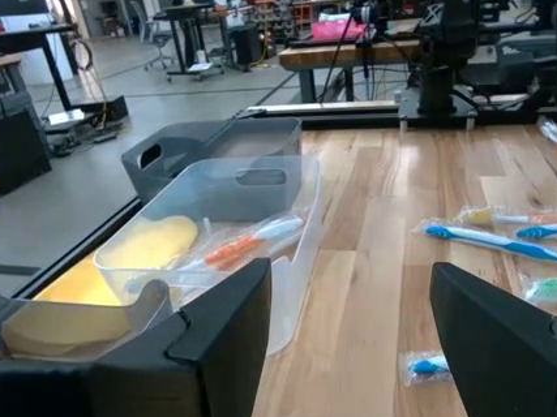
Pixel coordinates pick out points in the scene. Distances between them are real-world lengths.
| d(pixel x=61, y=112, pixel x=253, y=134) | 386.5cm |
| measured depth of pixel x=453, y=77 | 66.2cm |
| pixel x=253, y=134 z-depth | 59.9cm |
